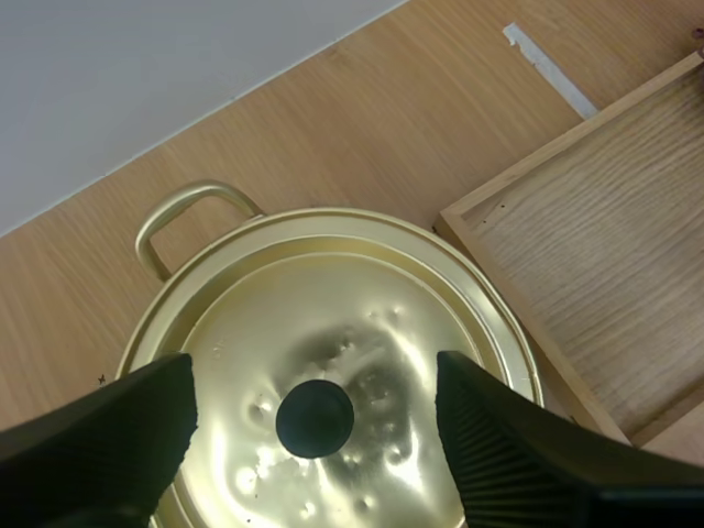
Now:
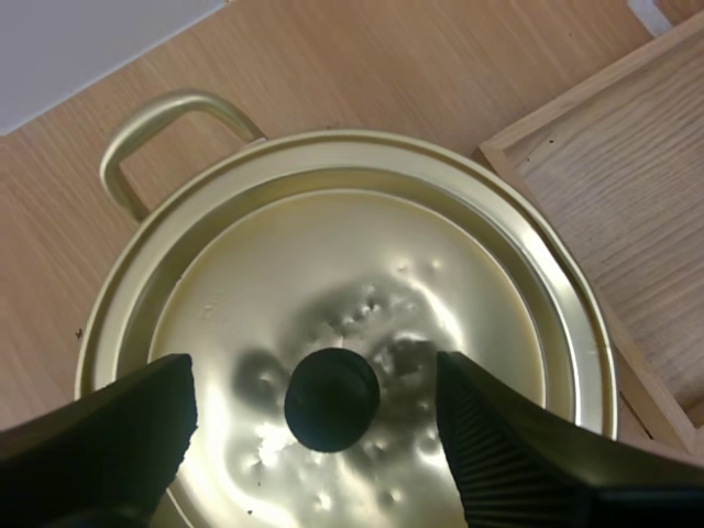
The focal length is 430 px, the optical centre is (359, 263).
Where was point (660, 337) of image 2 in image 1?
[604, 370]
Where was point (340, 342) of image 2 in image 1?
[322, 375]
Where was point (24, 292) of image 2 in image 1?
[55, 343]
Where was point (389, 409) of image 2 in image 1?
[362, 429]
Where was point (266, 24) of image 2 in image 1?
[265, 116]
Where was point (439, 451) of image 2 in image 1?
[405, 463]
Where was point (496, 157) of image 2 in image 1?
[455, 221]
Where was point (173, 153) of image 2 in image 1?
[186, 222]
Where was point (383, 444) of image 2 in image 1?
[357, 459]
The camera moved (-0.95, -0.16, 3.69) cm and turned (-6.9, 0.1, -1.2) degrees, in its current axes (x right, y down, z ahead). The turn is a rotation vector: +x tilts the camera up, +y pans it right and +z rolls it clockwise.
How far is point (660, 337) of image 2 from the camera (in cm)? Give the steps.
Match in image 1: (604, 370)
Lens distortion: small
Corrected for the turn = (604, 370) rotated by (6.9, -0.1, 1.2) degrees = (596, 321)
Disparity in x = 596 − 660 = -64 px
Pixels from centre = 596 − 359 = 237 px
Depth = (focal length × move right − pixels from centre × move ahead) ÷ disparity = (430 × (-0.95) − 237 × 3.69) ÷ (-64) = (-408.5 − 874.53) ÷ (-64) = -1283.03 ÷ (-64) = 20.0 cm
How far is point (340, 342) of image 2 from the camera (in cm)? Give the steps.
Match in image 1: (322, 375)
Lens distortion: small
Corrected for the turn = (322, 375) rotated by (6.9, -0.1, 1.2) degrees = (320, 320)
Disparity in y = 320 − 342 = -22 px
Pixels from centre = 320 − 263 = 57 px
Depth = (focal length × move down − pixels from centre × move ahead) ÷ disparity = (430 × (-0.16) − 57 × 3.69) ÷ (-22) = (-68.8 − 210.33) ÷ (-22) = -279.13 ÷ (-22) = 12.7 cm
